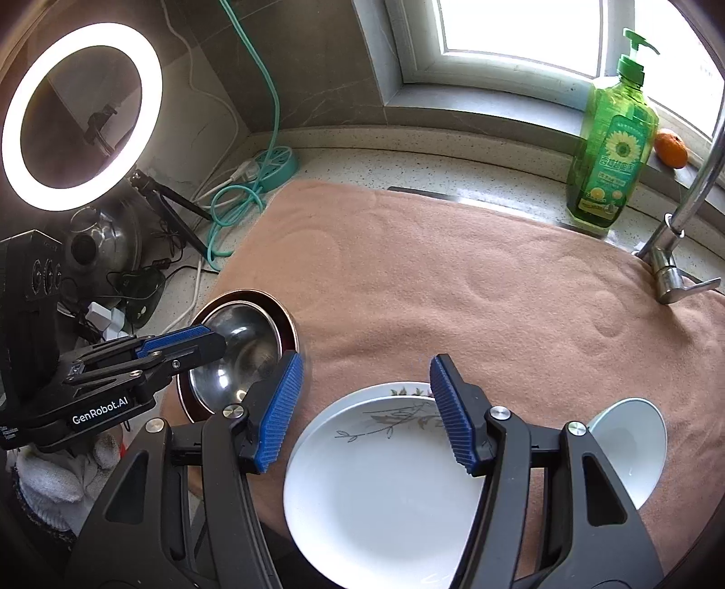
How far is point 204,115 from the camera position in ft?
1.42

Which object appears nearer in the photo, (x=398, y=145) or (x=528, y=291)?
(x=528, y=291)

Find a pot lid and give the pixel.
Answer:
(99,244)

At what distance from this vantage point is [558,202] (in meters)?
0.33

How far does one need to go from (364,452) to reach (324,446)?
0.108 ft

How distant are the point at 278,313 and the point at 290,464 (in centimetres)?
12.5

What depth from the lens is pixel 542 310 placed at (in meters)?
0.23

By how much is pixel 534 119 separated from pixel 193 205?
1.935 ft

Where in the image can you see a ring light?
[81,113]

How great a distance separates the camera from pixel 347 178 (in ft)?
1.46

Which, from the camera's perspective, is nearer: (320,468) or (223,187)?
(320,468)

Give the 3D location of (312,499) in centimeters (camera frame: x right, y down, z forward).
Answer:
(-4.3, 17.7, 18.0)

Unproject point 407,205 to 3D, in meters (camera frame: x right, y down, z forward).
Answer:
(0.055, -0.104, 0.341)

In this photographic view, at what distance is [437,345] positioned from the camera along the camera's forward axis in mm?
246

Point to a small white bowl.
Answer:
[635,444]

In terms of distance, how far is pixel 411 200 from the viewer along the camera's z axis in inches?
13.49

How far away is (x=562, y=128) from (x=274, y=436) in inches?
18.54

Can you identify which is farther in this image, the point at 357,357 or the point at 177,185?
the point at 177,185

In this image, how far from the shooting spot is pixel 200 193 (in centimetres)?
48.3

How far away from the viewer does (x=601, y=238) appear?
0.924 feet
